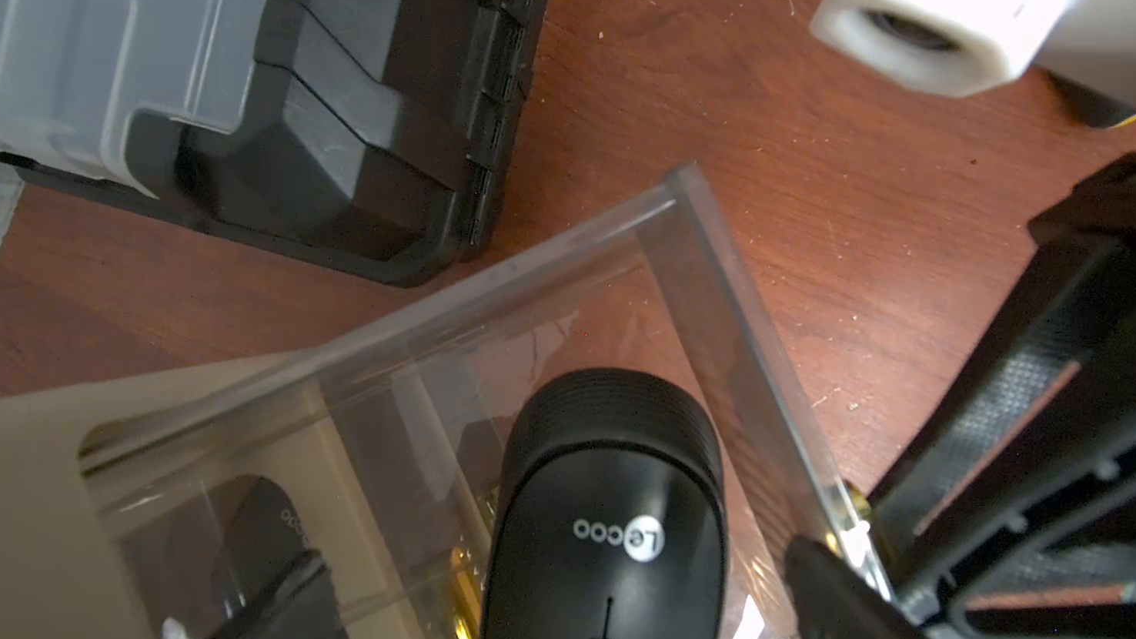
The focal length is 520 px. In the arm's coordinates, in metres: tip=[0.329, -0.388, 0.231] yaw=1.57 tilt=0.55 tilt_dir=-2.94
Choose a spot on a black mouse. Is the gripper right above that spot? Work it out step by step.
Black mouse: at (648, 616)
Going straight down, the gripper lands at: (611, 386)
Error right in the image ≈ 0.015 m
Error up in the image ≈ -0.020 m
Image right, in the arm's axes = (cos(yaw), sin(yaw)) = (cos(1.57), sin(1.57)) = (0.001, 1.000)
Image up, in the arm's axes = (-sin(yaw), cos(yaw)) = (-1.000, 0.001)
Move = error right × image right + error up × image up = 0.015 × (0.001, 1.000) + (-0.020) × (-1.000, 0.001) = (0.020, 0.015) m
Goal = tip + move = (0.329, -0.388) + (0.020, 0.015) = (0.349, -0.373) m
Length of the move = √(0.020² + 0.015²) = 0.025 m
Lined up (within 0.02 m)? 0.025 ≥ 0.02, so no
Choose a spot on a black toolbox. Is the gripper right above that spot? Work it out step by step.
Black toolbox: at (355, 173)
Going straight down, the gripper lands at: (611, 386)
Error right in the image ≈ -0.069 m
Error up in the image ≈ 0.081 m
Image right, in the arm's axes = (cos(yaw), sin(yaw)) = (cos(1.57), sin(1.57)) = (0.001, 1.000)
Image up, in the arm's axes = (-sin(yaw), cos(yaw)) = (-1.000, 0.001)
Move = error right × image right + error up × image up = -0.069 × (0.001, 1.000) + 0.081 × (-1.000, 0.001) = (-0.081, -0.069) m
Goal = tip + move = (0.329, -0.388) + (-0.081, -0.069) = (0.248, -0.457) m
Length of the move = √((-0.081)² + (-0.069)²) = 0.106 m
Lined up (within 0.02 m)? 0.106 ≥ 0.02, so no
